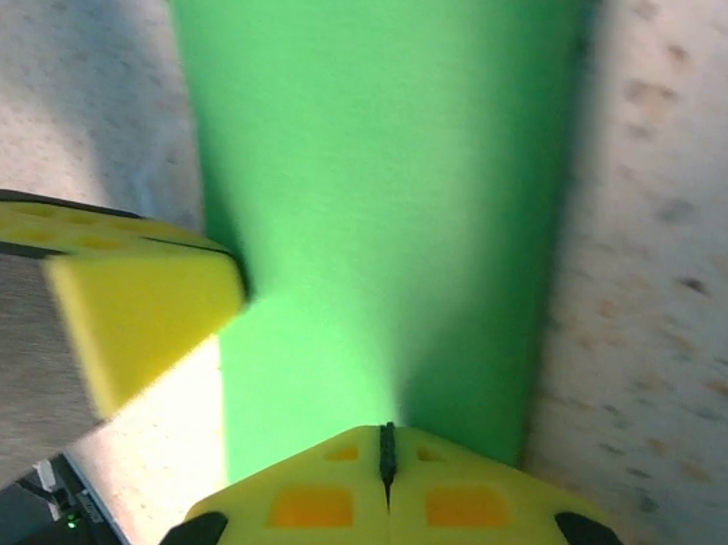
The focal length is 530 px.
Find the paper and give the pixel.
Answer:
[380, 161]

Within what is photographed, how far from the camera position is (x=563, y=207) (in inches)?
2.52

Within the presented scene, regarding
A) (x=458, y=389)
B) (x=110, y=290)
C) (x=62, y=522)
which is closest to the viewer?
(x=458, y=389)

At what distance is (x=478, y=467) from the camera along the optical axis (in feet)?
0.240

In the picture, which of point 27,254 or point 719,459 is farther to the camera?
point 27,254

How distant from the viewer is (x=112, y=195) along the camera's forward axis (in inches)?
7.29

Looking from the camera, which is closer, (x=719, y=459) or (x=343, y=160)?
(x=719, y=459)

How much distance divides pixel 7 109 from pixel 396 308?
270mm

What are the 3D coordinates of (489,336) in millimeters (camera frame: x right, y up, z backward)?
(18, -9, -74)

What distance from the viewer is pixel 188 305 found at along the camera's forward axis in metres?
0.116

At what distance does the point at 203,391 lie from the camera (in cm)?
17.5

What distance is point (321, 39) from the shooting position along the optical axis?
8.3 centimetres

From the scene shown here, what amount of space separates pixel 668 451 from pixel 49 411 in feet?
0.352

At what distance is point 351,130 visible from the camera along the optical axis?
8.3cm

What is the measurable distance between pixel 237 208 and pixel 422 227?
0.192ft

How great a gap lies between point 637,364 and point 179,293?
0.089 meters

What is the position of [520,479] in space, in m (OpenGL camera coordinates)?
(0.021, -0.028, -0.070)

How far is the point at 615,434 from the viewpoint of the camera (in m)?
0.068
